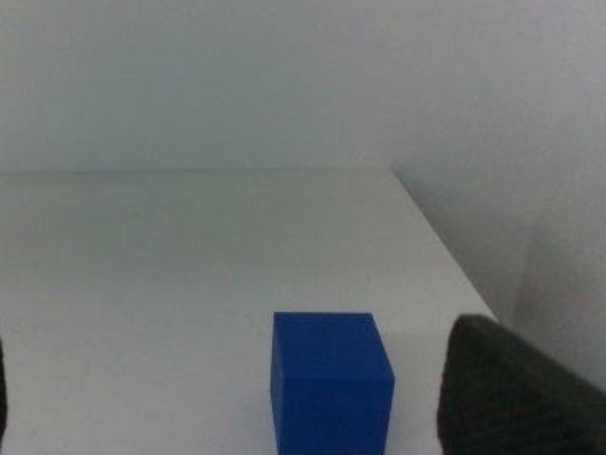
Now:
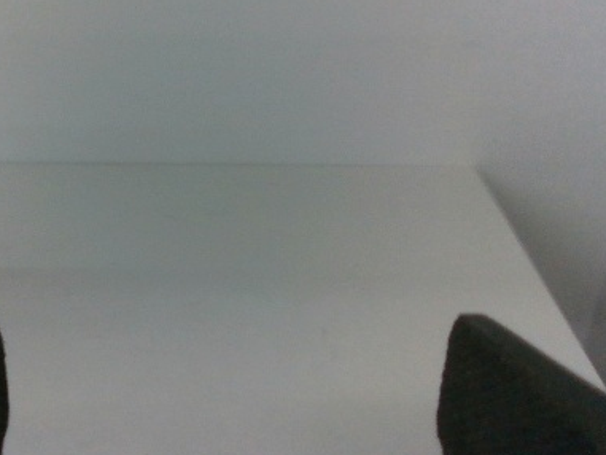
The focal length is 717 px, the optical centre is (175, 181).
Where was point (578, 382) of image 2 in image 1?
on the gripper
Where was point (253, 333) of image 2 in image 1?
[180, 325]
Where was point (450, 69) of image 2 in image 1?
[361, 71]
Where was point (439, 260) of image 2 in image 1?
[360, 249]
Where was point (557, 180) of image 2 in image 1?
[467, 176]
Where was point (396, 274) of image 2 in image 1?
[319, 264]
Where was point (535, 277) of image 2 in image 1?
[450, 260]
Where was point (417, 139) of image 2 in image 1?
[334, 141]
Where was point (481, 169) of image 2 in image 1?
[396, 168]
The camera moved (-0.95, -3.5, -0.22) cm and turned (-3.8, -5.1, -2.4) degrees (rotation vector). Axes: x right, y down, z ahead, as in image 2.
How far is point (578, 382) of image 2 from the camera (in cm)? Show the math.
In image 1: it moves with the camera, so can't triangulate
Depth by eye ≈ 9.3 cm
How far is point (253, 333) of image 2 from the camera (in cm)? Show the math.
In image 1: (180, 325)
Lens distortion: small
Corrected for the turn = (180, 325) rotated by (3.8, 5.1, 2.4) degrees = (239, 278)
Shift in y = 278 - 333 = -55 px
Pixels from centre = 278 - 181 = 97 px
Depth = (focal length · move down - pixels from centre · move ahead) / shift = (717 · (-3.5) - 97 · (-0.22)) / (-55) = (-2509.5 - (-21.34)) / (-55) = -2488.16 / (-55) = 45.2 cm
